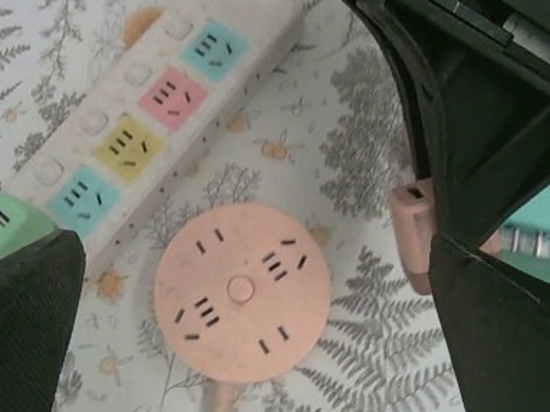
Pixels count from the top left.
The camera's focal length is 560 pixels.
### If someone wants the gripper to back off from the power strip at (115, 158), which way, right or left, should they move it in the camera's view?
Right.

### As a shutter curtain closes across the frame starting from the left, which is hidden last, the pink round socket at (243, 279) or the green plug at (6, 223)?
The pink round socket.

### If someone at the camera is told to take the rightmost of the two, which do they pick, the power strip at (115, 158) or the pink round socket at (243, 279)?
The pink round socket.

### If the image is covered over from the bottom upward, is the power strip at (115, 158) hidden before the pink round socket at (243, 279)?
No.

### Which direction, right or left, would the green plug at (6, 223) travel in this view if relocated to the gripper's other side?
Right.

